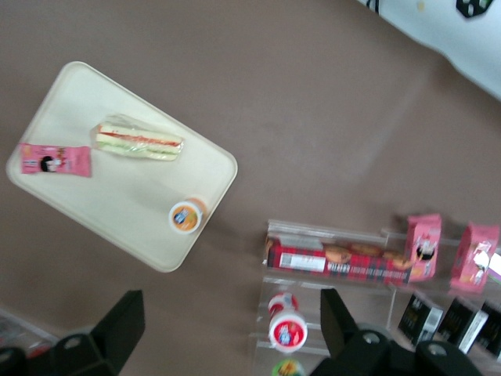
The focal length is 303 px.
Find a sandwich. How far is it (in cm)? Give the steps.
Position in the image: (140, 141)
Opposite edges: (95, 127), (179, 152)
Size in pixels = √((179 - 95)² + (152 - 127)²) = 88 px
Physical size ≈ 15.2 cm
Distance = focal length × physical size / size in pixels = 303 × 15.2 / 88 = 52.3 cm
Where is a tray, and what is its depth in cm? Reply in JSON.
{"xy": [102, 204], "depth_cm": 58.6}
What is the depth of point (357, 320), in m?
0.602
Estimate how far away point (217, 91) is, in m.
0.578
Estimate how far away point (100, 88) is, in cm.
57.4
